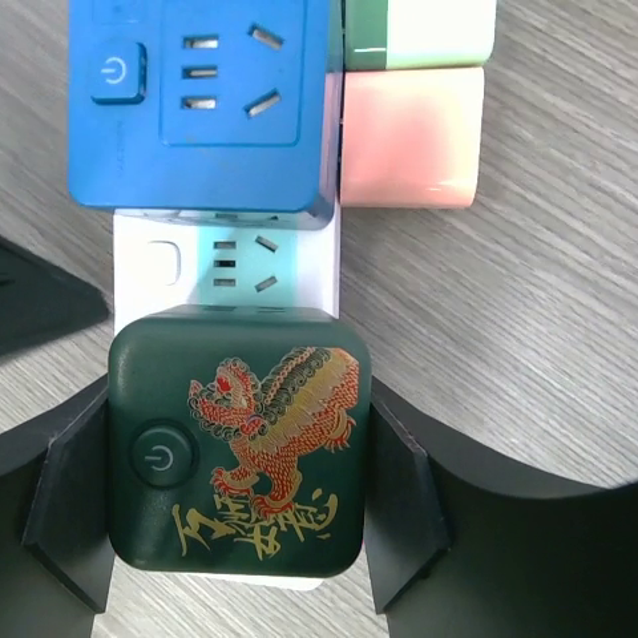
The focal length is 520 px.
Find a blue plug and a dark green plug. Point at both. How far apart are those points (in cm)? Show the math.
Blue plug: at (201, 100), depth ≈ 10.8 cm
Dark green plug: at (237, 439), depth ≈ 10.9 cm
Difference in the image plane ≈ 7.1 cm
Depth difference = 10.9 - 10.8 = 0.1 cm
Total distance = √(difference in the image plane² + depth difference²) = √(7.1² + 0.1²) = 7.1 cm
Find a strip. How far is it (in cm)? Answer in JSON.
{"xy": [223, 262], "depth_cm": 16.4}
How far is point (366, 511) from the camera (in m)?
0.122
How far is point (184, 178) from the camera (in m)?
0.109
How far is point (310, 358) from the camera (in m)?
0.108
